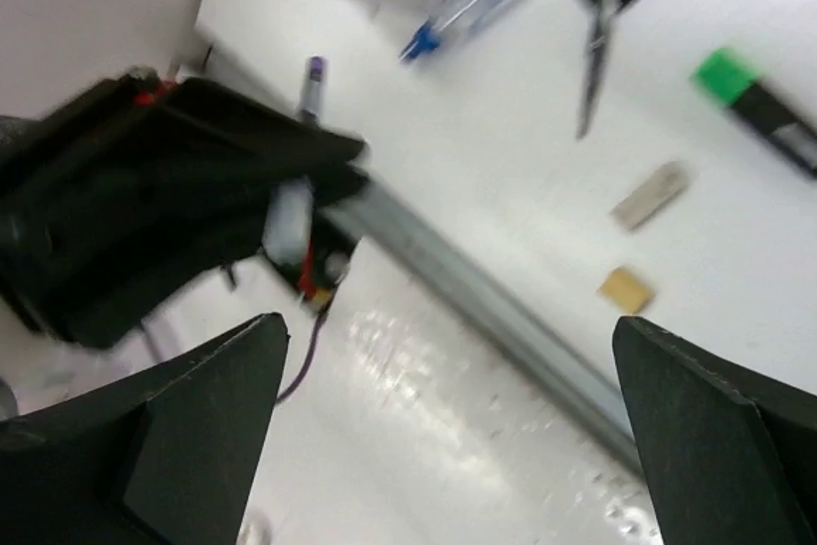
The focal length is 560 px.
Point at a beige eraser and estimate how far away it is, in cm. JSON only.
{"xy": [622, 287], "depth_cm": 41.9}
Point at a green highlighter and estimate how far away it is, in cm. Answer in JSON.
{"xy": [725, 75], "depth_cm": 35.8}
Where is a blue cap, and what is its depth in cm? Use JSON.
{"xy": [425, 43], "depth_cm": 48.3}
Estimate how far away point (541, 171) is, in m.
0.457
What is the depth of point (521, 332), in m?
0.494
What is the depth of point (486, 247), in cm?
49.6
